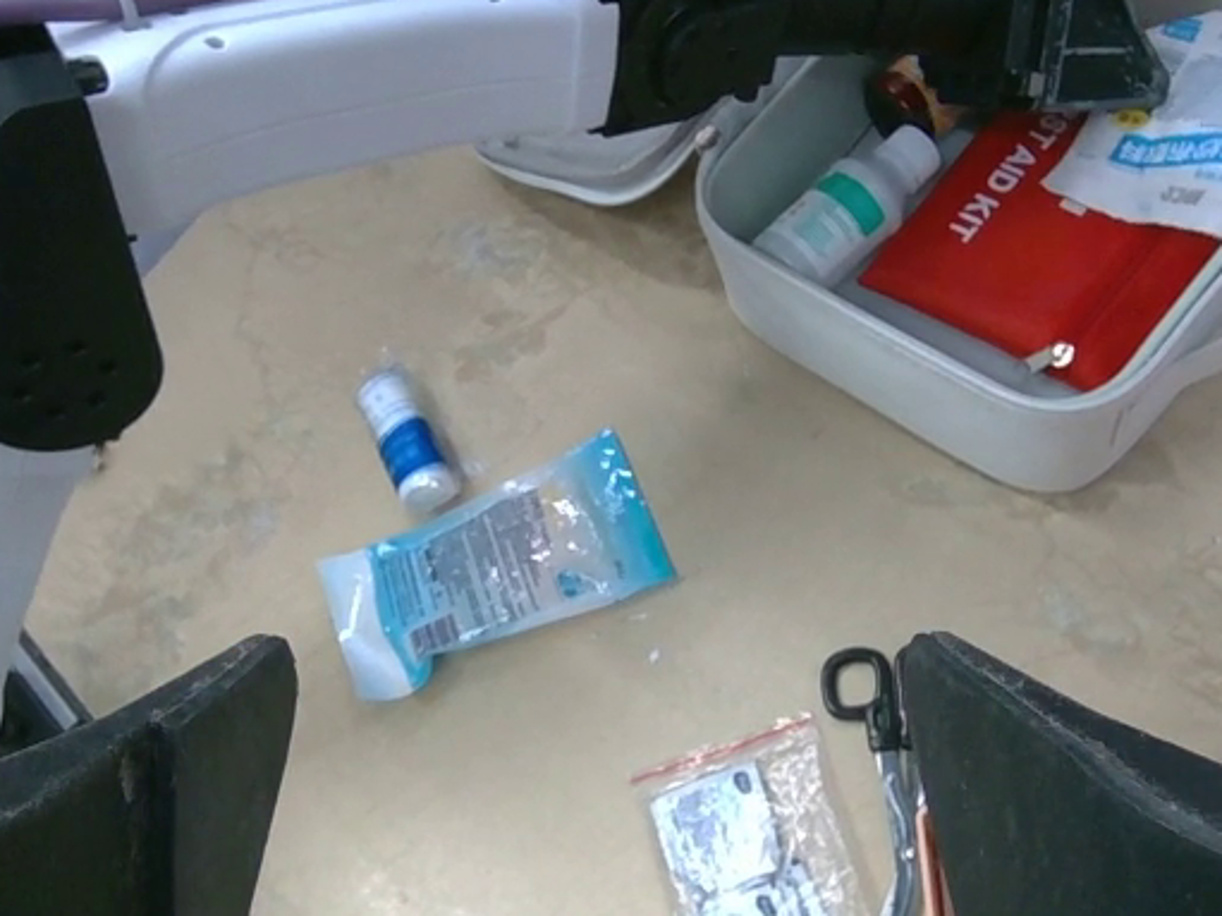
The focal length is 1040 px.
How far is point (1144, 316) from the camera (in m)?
0.459
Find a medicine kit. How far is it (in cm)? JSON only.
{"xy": [1036, 419], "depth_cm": 41.0}
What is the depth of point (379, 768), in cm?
53.2
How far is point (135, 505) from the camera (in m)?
0.653
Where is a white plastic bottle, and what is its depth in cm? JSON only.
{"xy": [840, 218], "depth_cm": 50.0}
